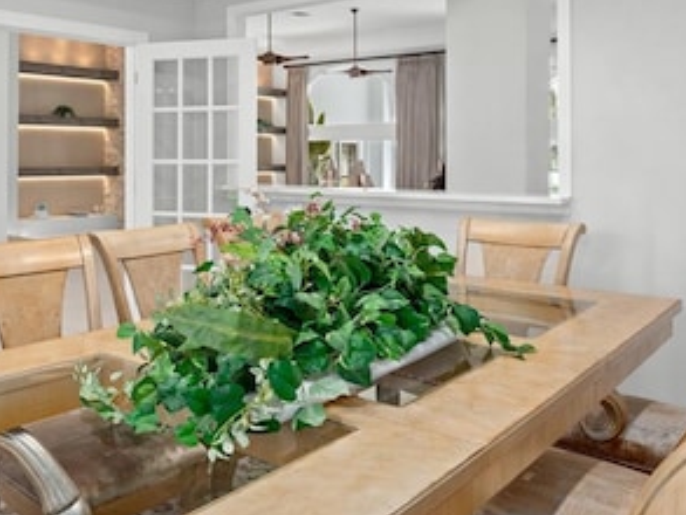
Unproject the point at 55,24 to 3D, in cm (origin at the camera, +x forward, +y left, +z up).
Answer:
(389, 162, 131)

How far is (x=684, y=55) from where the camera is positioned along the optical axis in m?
3.39

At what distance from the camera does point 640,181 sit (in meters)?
3.55

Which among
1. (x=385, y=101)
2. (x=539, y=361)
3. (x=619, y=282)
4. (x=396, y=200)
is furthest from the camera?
(x=385, y=101)

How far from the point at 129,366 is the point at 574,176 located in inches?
103

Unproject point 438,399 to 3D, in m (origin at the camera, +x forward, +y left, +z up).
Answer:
(1.51, -0.17, -0.26)

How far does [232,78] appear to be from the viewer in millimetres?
4465

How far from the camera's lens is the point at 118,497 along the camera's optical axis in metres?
1.04

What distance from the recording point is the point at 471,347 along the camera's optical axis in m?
1.91

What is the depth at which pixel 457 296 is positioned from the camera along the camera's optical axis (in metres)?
2.55

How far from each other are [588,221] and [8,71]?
5.91 m

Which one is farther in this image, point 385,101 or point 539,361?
point 385,101

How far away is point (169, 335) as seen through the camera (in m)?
1.34

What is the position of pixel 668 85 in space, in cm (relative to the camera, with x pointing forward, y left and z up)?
(344, -134, 75)

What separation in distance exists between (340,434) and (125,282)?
1233mm

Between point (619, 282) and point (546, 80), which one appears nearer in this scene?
point (619, 282)

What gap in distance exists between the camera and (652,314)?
231 cm

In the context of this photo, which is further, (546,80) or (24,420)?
(546,80)

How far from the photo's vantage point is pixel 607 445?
2.25 meters

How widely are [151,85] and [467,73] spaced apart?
2237 millimetres

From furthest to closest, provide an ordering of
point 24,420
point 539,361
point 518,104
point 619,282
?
point 518,104 → point 619,282 → point 539,361 → point 24,420

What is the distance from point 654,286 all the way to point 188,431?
2.84 meters

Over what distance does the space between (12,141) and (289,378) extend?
23.0 ft
